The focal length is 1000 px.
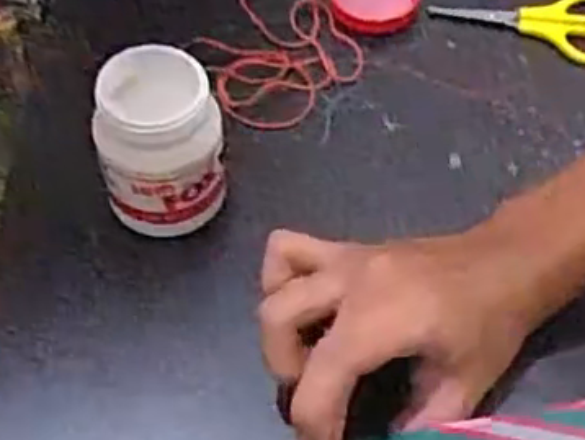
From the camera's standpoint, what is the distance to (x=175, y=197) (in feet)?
1.54

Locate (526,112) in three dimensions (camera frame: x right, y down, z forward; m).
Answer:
(0.130, -0.060, 0.549)

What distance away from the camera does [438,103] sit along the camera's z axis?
0.56 m

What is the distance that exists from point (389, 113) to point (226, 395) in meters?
0.19

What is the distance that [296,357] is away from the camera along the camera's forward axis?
1.340 ft

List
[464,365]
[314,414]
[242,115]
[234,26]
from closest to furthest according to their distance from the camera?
[314,414], [464,365], [242,115], [234,26]

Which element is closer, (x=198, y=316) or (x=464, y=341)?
(x=464, y=341)

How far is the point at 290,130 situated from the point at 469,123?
0.324 feet

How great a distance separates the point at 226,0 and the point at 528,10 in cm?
18.6

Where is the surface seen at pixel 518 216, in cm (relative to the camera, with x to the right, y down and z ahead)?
(9.9, -0.1, 43.4)

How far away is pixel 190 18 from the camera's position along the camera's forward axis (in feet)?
2.11

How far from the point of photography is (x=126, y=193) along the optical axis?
1.551 feet

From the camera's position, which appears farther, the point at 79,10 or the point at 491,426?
the point at 79,10

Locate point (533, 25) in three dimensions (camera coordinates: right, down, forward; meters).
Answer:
(0.140, -0.113, 0.578)

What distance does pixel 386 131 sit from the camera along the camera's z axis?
1.788 feet

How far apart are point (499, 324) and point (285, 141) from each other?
178 mm

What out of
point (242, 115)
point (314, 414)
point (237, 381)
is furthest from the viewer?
point (242, 115)

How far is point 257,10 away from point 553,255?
256 millimetres

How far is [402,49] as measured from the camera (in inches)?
22.52

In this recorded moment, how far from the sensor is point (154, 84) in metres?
0.47

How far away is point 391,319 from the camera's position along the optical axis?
373 millimetres

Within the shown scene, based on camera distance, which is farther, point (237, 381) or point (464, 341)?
point (237, 381)

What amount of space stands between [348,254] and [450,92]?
0.16m
